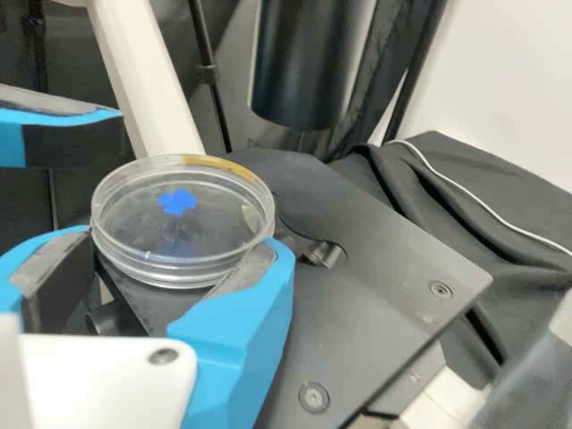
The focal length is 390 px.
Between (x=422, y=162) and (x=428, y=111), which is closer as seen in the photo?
(x=422, y=162)

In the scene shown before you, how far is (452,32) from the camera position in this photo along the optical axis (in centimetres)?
84.0

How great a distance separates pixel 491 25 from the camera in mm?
788

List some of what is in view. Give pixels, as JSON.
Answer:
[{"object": "black stage", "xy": [374, 269]}, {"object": "clear round petri dish", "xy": [183, 223]}]

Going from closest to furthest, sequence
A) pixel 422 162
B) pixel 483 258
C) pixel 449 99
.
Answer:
pixel 483 258 < pixel 422 162 < pixel 449 99

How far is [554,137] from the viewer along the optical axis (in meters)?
0.783

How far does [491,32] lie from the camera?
2.600 ft

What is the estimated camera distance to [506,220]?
0.566m

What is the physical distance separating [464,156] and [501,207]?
0.512 ft

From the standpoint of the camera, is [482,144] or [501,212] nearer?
[501,212]

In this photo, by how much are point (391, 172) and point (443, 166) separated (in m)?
0.119

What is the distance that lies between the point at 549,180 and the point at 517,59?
0.252 m

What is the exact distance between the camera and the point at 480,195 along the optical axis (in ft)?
2.032

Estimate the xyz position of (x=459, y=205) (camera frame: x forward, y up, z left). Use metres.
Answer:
(0.573, 0.014, -0.249)

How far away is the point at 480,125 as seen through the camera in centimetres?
86.9

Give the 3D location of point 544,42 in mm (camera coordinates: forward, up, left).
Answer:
(738, 323, -478)

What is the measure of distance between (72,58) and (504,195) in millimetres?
796

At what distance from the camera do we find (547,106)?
0.772m
